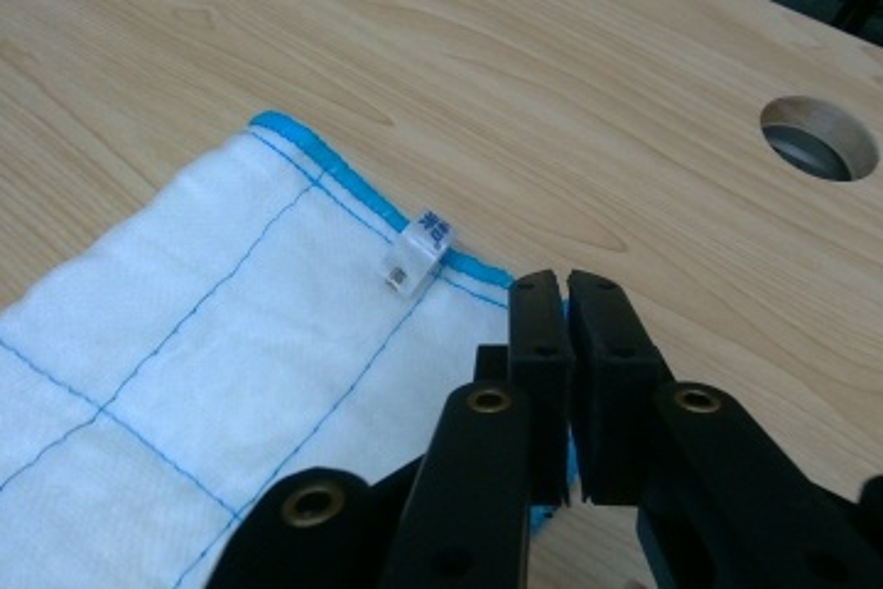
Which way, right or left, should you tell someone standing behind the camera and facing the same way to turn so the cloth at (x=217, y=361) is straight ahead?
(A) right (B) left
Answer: (B) left
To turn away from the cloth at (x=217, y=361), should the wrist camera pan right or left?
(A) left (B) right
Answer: (B) right
